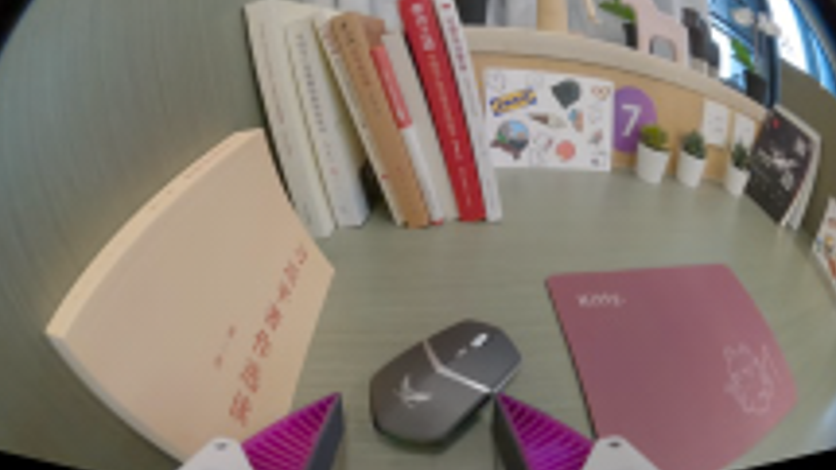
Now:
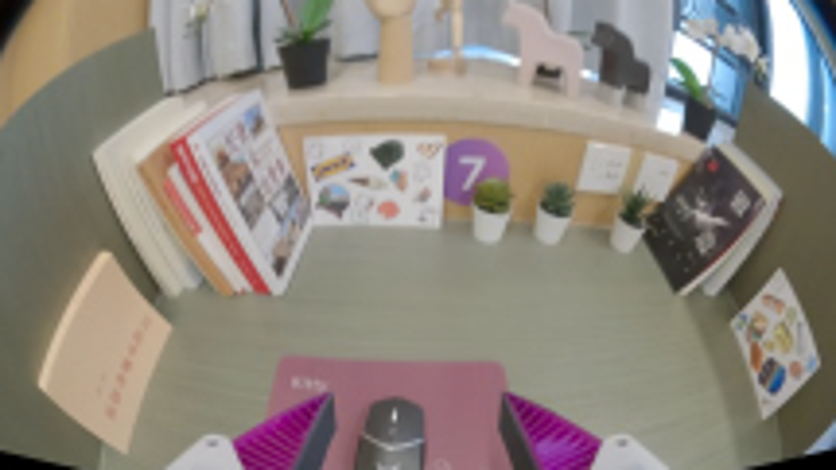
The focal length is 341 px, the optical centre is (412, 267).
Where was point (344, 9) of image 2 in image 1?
out of view
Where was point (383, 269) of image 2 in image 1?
[590, 199]
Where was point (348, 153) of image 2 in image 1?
[530, 88]
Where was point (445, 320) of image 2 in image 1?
[670, 236]
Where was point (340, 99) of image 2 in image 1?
[523, 33]
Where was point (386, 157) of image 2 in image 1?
[566, 96]
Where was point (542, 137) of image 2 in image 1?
[677, 92]
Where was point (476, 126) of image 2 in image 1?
[633, 76]
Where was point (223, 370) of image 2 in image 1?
[464, 308]
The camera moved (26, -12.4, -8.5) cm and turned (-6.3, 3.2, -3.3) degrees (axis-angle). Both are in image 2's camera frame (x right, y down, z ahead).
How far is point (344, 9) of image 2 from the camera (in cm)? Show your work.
Same point in image 1: out of view, so can't triangulate
Depth ≈ 56.5 cm
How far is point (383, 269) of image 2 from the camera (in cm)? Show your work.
Same point in image 1: (590, 199)
Lens distortion: too large to triangulate
Depth ≈ 48.5 cm
